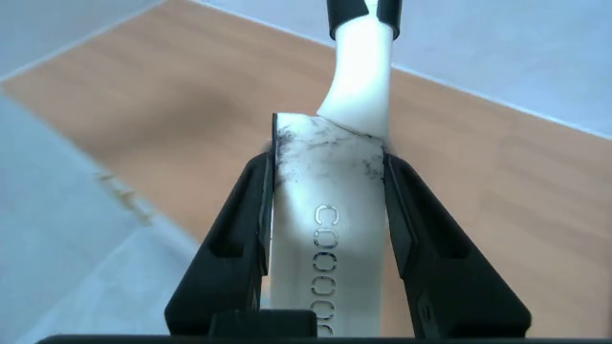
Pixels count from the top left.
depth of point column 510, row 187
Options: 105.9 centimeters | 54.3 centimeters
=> 54.3 centimeters
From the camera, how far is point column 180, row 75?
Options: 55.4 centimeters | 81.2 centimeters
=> 81.2 centimeters
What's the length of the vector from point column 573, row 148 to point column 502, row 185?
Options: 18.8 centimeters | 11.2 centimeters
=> 18.8 centimeters
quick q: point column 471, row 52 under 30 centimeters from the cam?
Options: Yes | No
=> No
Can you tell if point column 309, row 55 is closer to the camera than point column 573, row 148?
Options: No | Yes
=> No
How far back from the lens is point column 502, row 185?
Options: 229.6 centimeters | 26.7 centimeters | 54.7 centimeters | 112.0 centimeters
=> 54.7 centimeters
